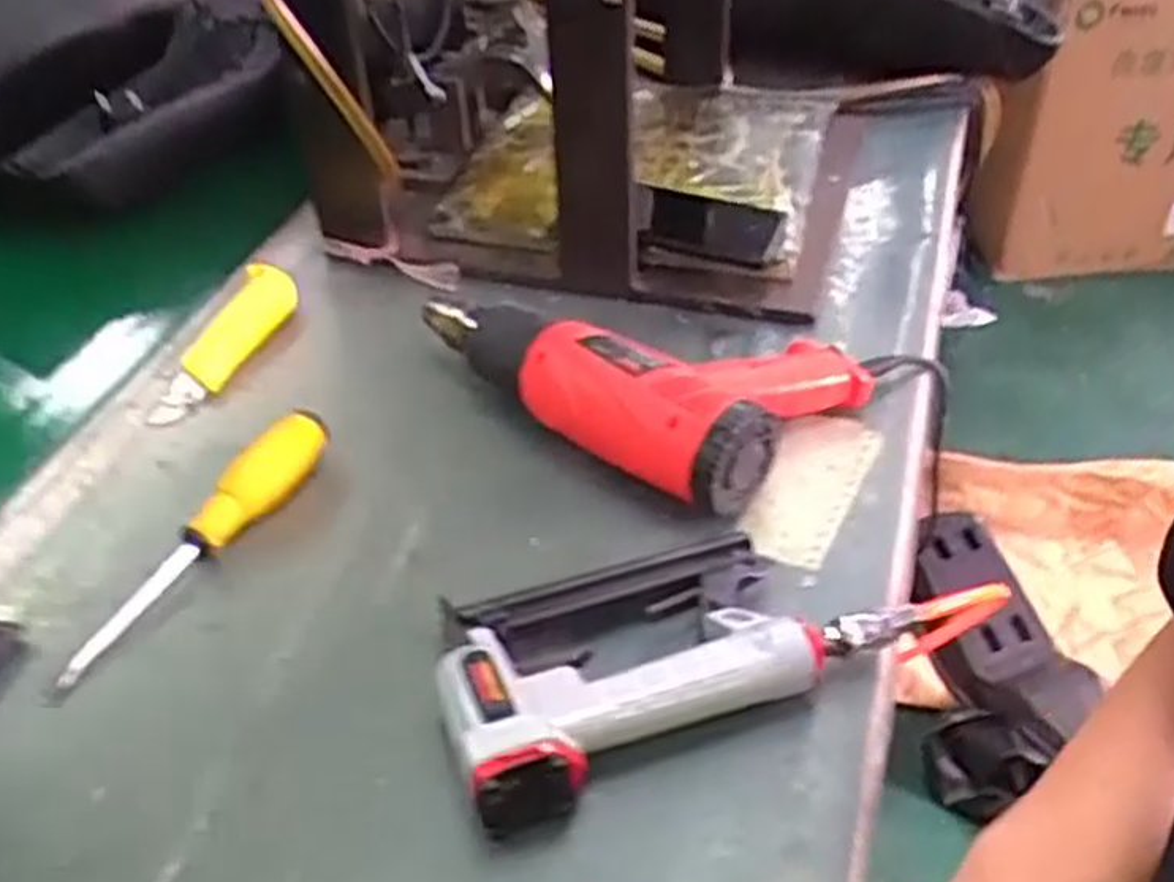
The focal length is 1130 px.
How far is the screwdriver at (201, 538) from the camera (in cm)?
65.0
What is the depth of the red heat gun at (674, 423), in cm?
75.1
